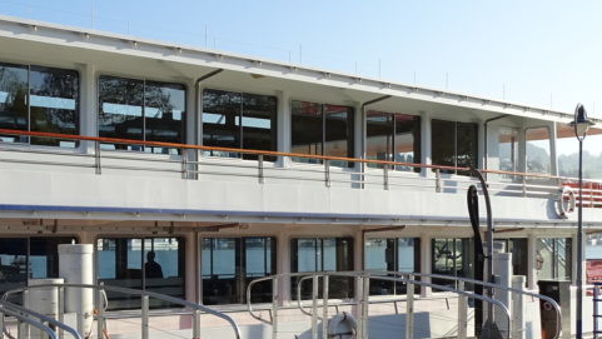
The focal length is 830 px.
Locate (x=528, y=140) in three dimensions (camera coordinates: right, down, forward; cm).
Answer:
(632, -76, 2486)

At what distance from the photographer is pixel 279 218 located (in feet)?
50.9

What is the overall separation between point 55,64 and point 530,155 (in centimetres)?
1885

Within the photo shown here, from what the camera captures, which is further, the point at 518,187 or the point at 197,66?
the point at 518,187

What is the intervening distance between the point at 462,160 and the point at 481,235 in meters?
3.62

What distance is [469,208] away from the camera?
17371 mm

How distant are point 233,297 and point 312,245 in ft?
7.56

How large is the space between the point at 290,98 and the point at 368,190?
8.63 feet

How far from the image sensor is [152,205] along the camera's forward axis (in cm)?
1376

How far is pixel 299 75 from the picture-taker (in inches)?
655

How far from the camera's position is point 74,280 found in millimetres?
12040

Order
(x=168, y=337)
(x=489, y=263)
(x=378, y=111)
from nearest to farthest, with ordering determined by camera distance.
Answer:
(x=168, y=337) < (x=489, y=263) < (x=378, y=111)

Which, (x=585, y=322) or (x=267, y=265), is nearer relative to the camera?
(x=267, y=265)

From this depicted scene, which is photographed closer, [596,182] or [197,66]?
[197,66]

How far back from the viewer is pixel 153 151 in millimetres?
15529

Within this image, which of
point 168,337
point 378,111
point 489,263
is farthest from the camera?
point 378,111

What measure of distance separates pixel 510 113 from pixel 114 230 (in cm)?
1129

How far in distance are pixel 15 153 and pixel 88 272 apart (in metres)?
2.63

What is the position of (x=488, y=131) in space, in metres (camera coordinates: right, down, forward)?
(4.78, -0.93, 22.71)

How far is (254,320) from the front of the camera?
51.4 ft

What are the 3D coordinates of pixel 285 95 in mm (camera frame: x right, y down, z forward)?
(-344, -1553, 17907)

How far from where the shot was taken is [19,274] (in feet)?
44.3

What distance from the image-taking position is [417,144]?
2102 centimetres
